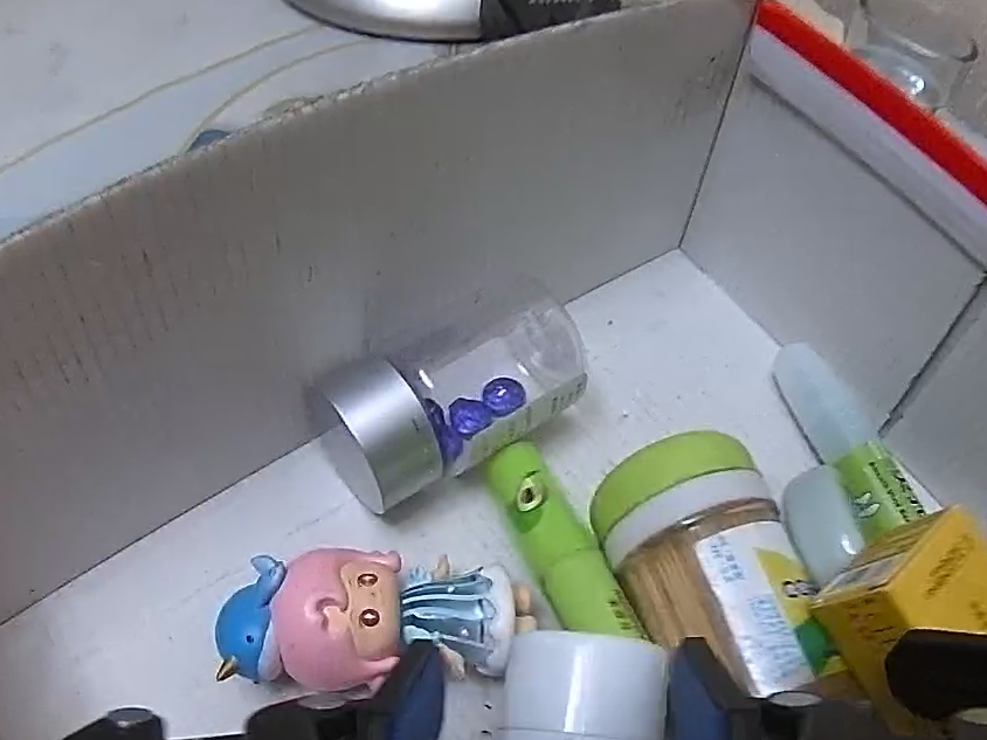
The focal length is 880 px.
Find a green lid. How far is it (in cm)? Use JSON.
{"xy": [688, 455], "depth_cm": 21.0}
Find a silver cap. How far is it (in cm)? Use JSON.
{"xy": [370, 417], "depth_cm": 20.8}
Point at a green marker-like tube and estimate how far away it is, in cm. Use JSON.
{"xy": [558, 545], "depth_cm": 21.5}
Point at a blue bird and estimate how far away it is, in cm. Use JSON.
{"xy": [247, 644], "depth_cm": 18.5}
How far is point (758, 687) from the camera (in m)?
0.179
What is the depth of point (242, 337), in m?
0.195
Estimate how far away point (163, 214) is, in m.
0.155
